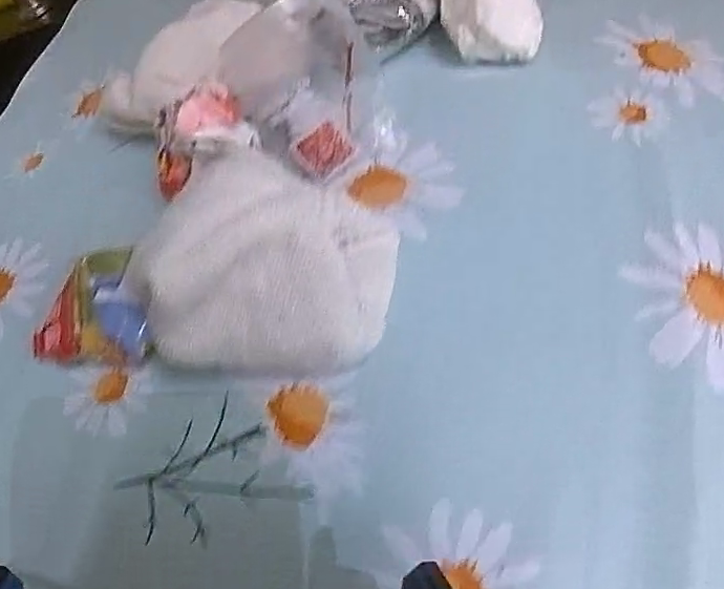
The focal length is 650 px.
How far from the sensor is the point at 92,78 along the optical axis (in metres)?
0.36

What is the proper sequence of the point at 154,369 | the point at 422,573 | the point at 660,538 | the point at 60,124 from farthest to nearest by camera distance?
the point at 60,124 → the point at 154,369 → the point at 660,538 → the point at 422,573

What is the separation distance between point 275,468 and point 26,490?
0.325 feet

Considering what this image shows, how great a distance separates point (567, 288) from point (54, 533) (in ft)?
0.65

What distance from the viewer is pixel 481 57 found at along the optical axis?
27.9 centimetres

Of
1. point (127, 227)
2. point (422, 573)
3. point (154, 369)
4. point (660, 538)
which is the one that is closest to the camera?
point (422, 573)

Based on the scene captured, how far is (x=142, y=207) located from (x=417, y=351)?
14.8 centimetres

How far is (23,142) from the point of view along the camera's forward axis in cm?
34.4

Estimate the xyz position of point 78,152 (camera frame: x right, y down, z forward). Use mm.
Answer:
(-148, -82, 321)

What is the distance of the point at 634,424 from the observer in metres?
0.18

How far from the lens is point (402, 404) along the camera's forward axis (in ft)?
0.66

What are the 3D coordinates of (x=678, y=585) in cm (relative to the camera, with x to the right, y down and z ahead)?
(9.3, 7.3, 15.2)

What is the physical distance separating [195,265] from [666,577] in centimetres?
15.5

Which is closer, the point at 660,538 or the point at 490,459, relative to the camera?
the point at 660,538

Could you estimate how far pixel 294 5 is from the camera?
225mm

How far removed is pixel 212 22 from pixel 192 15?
15 mm

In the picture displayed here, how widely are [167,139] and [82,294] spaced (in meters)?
0.07

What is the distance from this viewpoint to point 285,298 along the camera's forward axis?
0.569ft

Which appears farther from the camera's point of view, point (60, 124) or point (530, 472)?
point (60, 124)

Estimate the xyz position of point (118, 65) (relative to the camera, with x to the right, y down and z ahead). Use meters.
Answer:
(-0.142, -0.148, 0.366)

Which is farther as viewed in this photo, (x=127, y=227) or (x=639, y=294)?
(x=127, y=227)

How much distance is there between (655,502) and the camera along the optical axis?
0.17 m

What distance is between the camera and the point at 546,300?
0.692 feet
